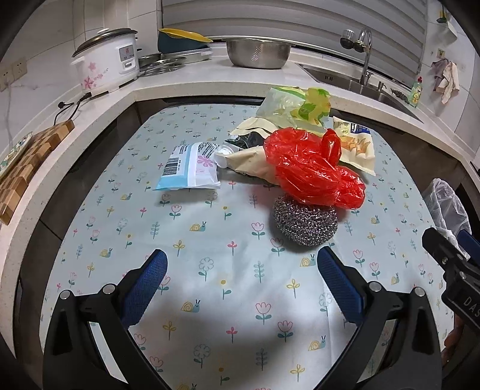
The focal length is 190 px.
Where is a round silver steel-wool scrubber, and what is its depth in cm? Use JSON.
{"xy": [305, 220], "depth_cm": 18.1}
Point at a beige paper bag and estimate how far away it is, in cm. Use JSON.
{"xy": [249, 160], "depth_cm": 24.3}
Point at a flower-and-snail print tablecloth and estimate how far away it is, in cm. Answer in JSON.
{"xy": [210, 315], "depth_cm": 15.4}
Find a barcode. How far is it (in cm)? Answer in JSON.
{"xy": [171, 166], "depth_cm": 22.9}
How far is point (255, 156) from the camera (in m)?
0.239
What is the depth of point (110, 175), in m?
0.288
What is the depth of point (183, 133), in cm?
37.1
